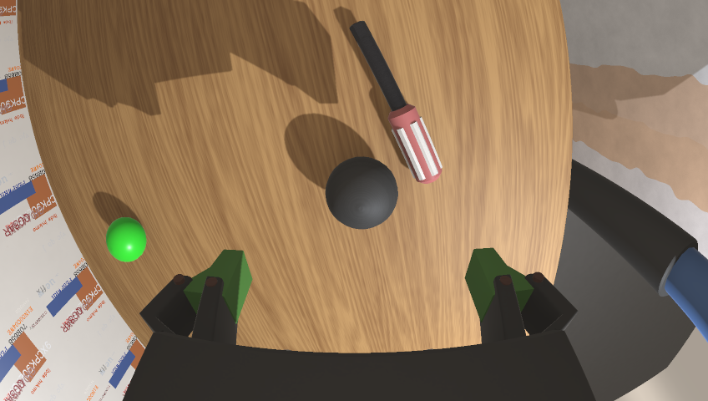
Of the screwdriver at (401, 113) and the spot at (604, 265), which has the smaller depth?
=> the screwdriver at (401, 113)
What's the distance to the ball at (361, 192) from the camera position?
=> 0.150 meters
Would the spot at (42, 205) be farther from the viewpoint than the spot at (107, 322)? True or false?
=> false
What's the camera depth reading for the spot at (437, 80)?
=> 0.162 meters
